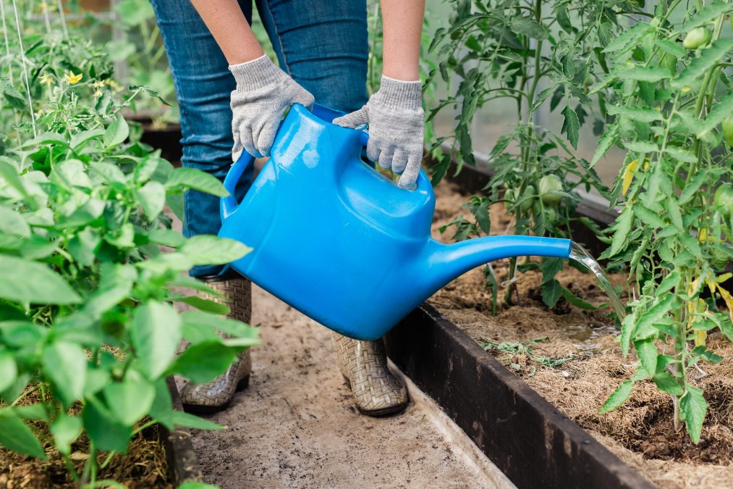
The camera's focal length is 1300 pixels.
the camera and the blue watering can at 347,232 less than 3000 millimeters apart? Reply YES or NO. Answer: YES.
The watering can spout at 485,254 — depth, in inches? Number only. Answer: 85.1
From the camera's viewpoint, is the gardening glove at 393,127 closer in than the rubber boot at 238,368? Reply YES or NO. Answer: YES.
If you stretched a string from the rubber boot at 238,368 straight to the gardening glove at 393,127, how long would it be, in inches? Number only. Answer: 25.3
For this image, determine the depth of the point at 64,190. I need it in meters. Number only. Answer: 1.768
